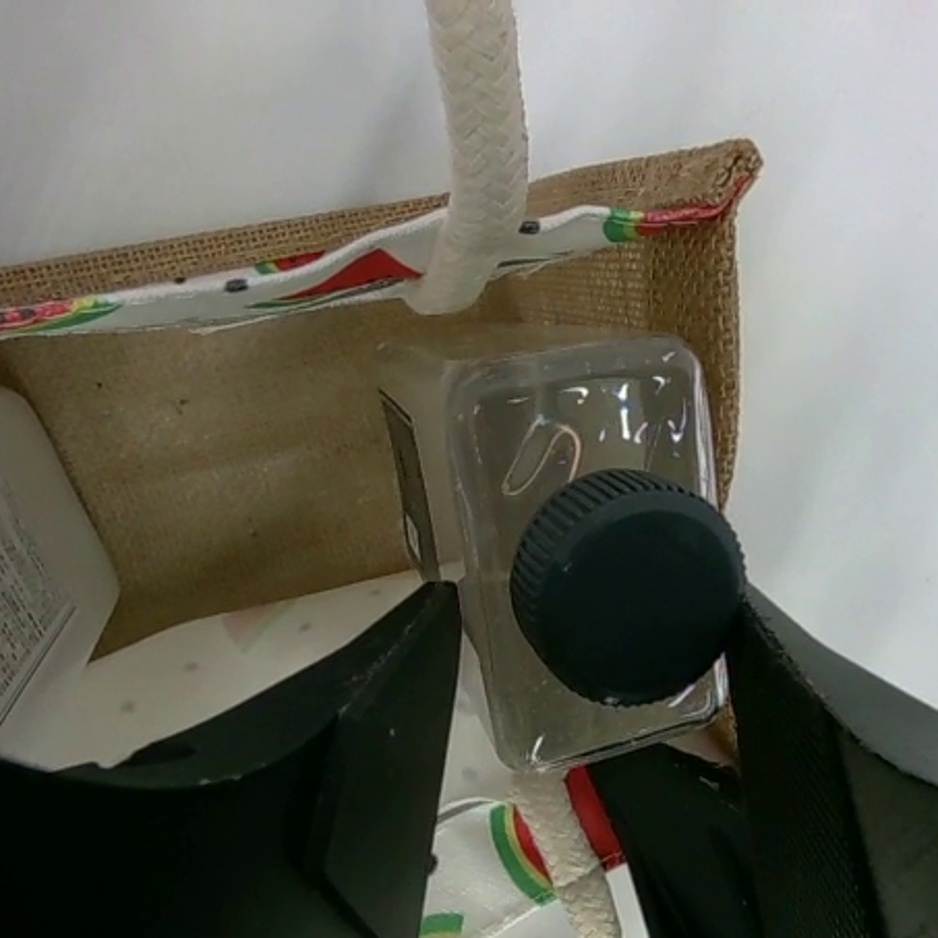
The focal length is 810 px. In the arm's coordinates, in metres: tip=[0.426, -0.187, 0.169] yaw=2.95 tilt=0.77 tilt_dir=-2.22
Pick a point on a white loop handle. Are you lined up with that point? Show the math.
White loop handle: pixel (475, 40)
Spot straight below the gripper: (585, 602)
Offset right in the image ≈ -0.028 m
Offset up in the image ≈ 0.081 m
Image right, in the arm's axes = (cos(yaw), sin(yaw)) = (cos(2.95), sin(2.95)) = (-0.982, 0.190)
Image up, in the arm's axes = (-sin(yaw), cos(yaw)) = (-0.190, -0.982)
Move = offset right · image right + offset up · image up = -0.028 · (-0.982, 0.190) + 0.081 · (-0.190, -0.982) = (0.012, -0.085) m
Target = tip + move = (0.426, -0.187) + (0.012, -0.085) = (0.438, -0.272) m
Distance to move = √(0.012² + (-0.085)²) = 0.086 m
Lined up (within 0.02 m)? 0.086 ≥ 0.02, so no
